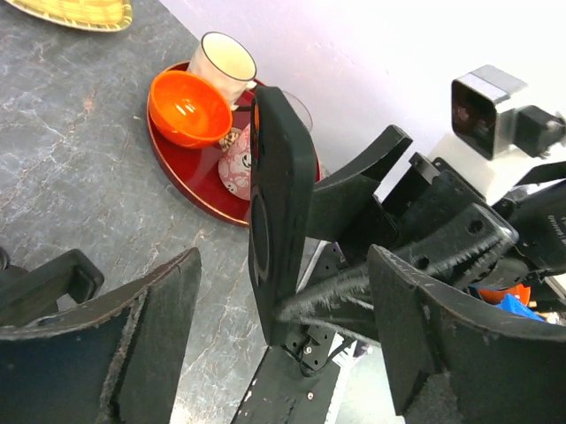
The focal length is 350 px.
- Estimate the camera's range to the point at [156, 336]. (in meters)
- Around 0.101 m.
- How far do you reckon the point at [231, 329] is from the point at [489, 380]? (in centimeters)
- About 38.5 cm.
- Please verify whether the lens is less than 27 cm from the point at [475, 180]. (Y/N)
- Y.
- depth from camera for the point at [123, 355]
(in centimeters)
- The depth is 8.1 cm.
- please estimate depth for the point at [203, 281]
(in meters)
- Depth: 0.420 m.
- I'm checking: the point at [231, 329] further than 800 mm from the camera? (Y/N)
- N.
